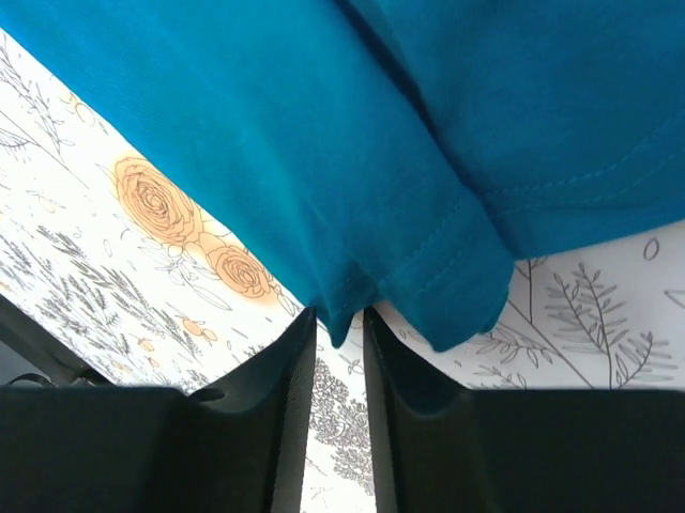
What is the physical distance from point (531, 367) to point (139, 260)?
17.0 cm

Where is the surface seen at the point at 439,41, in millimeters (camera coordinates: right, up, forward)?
(19, 43, 81)

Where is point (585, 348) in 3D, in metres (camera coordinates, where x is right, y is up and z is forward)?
(0.071, -0.025, 0.121)

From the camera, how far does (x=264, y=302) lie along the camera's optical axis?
17.3cm

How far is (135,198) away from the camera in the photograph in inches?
6.47

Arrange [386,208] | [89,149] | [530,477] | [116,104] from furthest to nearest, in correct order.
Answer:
[89,149] → [116,104] → [386,208] → [530,477]

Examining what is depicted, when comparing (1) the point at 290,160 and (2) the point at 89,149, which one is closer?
(1) the point at 290,160

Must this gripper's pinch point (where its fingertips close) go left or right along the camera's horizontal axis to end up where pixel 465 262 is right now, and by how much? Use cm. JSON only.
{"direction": "right", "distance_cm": 3.0}

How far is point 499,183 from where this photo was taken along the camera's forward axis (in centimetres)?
9.3

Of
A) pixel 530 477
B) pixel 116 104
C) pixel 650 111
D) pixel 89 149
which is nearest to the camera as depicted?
pixel 530 477

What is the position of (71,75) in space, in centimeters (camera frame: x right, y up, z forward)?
(-7.8, 5.3, 11.9)

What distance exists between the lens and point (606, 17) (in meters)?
0.071

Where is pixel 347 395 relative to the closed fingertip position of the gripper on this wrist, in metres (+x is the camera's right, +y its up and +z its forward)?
(0.003, -0.043, 0.046)

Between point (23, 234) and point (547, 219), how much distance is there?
0.260 m

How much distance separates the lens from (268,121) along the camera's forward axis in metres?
0.102

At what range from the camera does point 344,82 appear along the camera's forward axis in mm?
89

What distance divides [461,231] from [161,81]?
3.53 inches

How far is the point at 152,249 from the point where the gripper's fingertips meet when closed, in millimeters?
92

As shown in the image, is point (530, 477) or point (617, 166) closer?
point (530, 477)

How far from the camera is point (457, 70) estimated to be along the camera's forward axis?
0.083 m

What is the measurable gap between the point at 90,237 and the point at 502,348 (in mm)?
188

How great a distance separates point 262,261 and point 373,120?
0.069 metres

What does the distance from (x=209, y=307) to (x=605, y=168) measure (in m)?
0.165

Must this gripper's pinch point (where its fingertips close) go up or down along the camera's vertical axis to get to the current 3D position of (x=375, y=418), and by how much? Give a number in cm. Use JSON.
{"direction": "down", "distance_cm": 2.1}

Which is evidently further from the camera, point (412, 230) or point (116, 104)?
point (116, 104)

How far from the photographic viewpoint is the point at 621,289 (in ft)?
0.343

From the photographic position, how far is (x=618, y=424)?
0.032 metres
